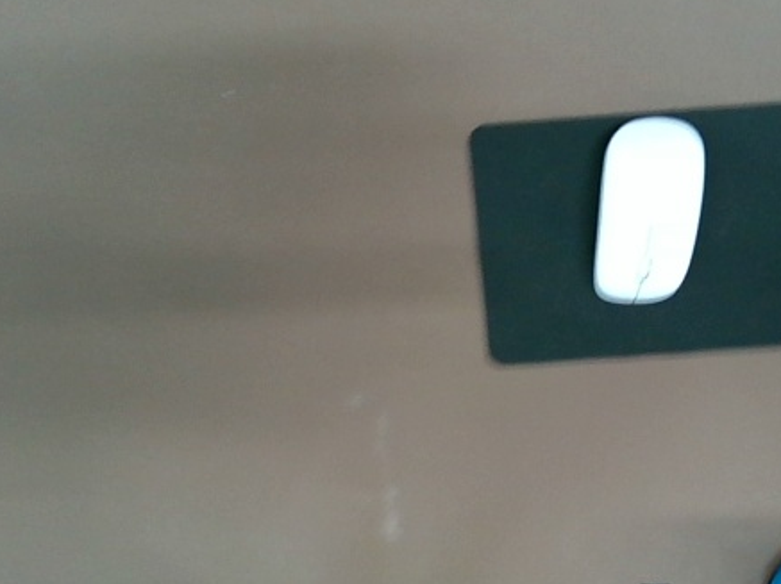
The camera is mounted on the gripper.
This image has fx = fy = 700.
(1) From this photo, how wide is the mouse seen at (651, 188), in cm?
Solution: 6.1 cm
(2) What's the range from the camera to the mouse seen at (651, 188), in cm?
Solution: 40.3 cm
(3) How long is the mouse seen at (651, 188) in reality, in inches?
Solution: 4.5 in
